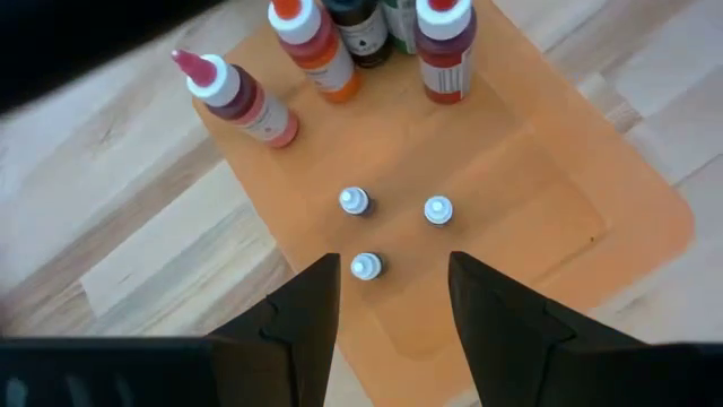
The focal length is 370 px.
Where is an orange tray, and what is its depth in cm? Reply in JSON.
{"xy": [542, 215], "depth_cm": 24.5}
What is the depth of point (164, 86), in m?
0.338
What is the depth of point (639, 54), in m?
0.242
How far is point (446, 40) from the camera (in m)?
0.190
